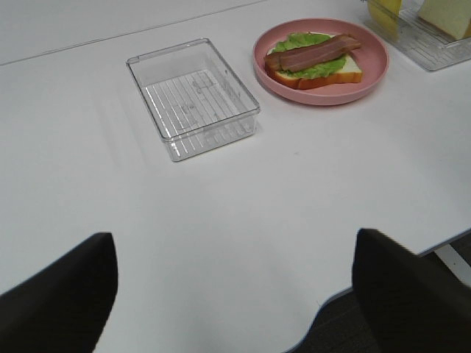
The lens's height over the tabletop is 36 cm.
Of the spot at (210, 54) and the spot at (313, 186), the spot at (313, 186) is lower.
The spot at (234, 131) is 2 cm above the tabletop.
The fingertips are 25 cm off the tabletop.
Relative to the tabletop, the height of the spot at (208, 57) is 3 cm.
